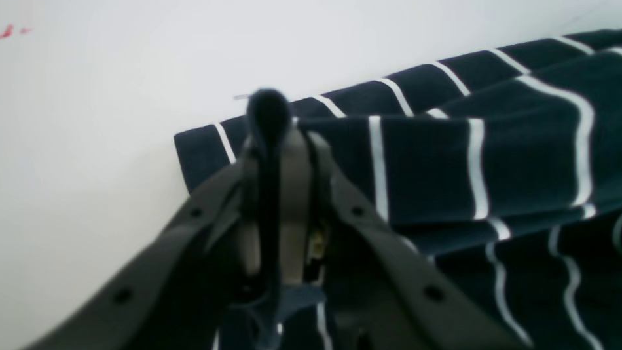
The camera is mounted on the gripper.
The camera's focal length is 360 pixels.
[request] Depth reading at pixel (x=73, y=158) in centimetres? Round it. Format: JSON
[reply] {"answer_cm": 20}
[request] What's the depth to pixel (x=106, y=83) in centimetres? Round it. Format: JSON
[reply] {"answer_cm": 21}
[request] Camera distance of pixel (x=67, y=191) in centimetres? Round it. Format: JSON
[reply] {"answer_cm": 20}
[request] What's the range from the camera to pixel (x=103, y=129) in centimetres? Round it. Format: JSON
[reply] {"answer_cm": 20}
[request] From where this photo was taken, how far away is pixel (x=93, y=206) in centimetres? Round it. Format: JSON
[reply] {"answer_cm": 20}
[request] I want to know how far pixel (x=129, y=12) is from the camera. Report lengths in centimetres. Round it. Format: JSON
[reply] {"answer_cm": 22}
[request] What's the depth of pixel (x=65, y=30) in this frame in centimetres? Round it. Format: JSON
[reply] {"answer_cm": 22}
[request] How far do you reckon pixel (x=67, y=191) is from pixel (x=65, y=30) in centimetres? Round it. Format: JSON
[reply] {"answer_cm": 11}
